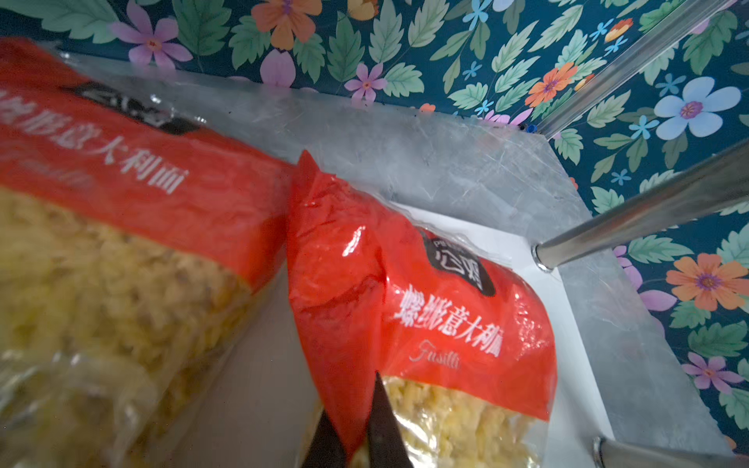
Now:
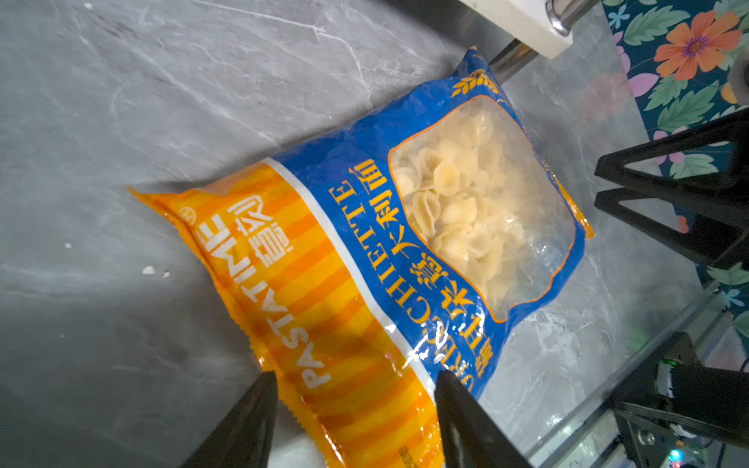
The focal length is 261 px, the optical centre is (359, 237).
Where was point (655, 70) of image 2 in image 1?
[671, 292]
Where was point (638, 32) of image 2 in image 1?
[642, 251]
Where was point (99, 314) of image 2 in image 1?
out of view
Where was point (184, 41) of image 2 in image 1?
out of view
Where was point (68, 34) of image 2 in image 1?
out of view
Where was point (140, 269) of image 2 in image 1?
out of view
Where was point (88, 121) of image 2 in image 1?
out of view
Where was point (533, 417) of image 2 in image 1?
out of view
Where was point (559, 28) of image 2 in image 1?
out of view
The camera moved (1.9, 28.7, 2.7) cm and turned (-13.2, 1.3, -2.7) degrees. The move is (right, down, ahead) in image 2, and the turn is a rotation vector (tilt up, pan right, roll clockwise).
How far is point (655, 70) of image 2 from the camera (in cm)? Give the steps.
Same point in image 1: (671, 292)
Lens distortion: small, but non-square pixels can throw off triangulation
Depth: about 46.8 cm
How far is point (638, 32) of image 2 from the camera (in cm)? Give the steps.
Same point in image 1: (642, 251)
Lens distortion: small, but non-square pixels can throw off triangulation
Depth: about 47.8 cm
